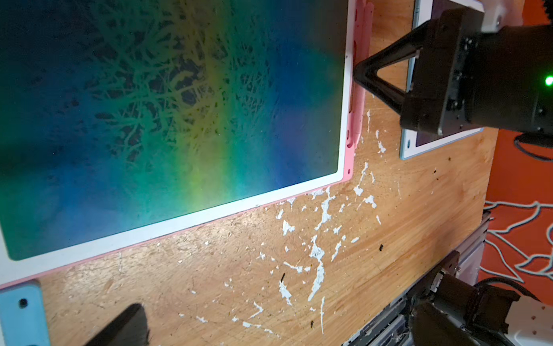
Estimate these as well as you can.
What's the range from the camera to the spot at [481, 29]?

It's about 0.170 meters away.

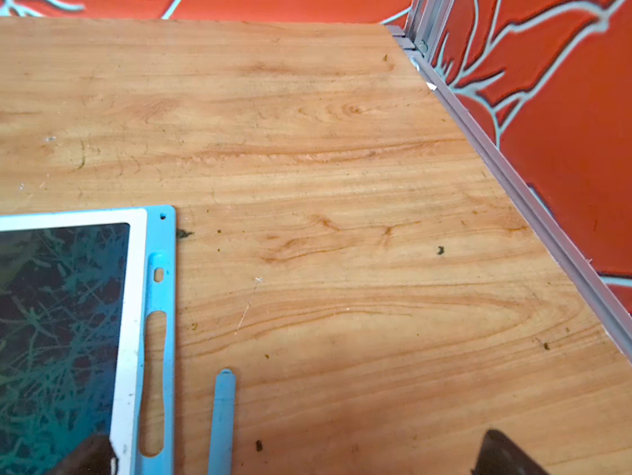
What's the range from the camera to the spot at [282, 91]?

It's about 0.333 meters away.

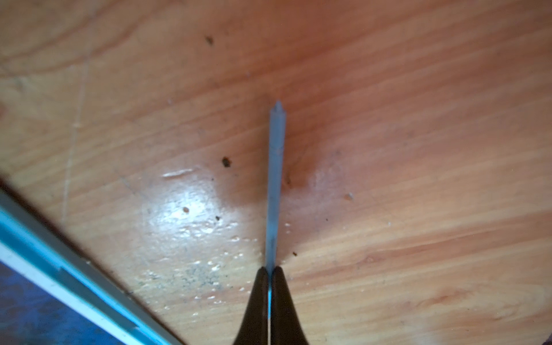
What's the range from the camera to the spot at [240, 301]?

It's about 0.111 meters away.

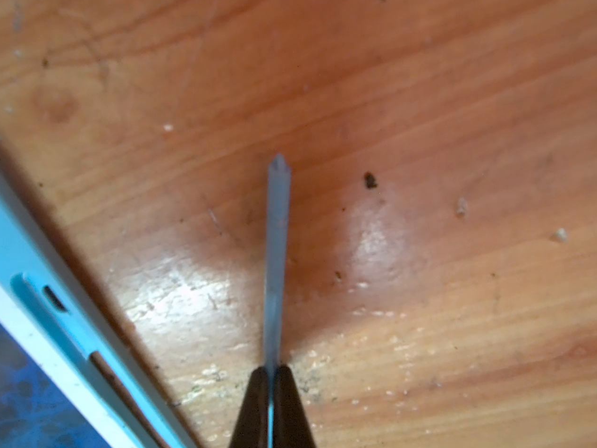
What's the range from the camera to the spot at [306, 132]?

It's about 0.069 meters away.

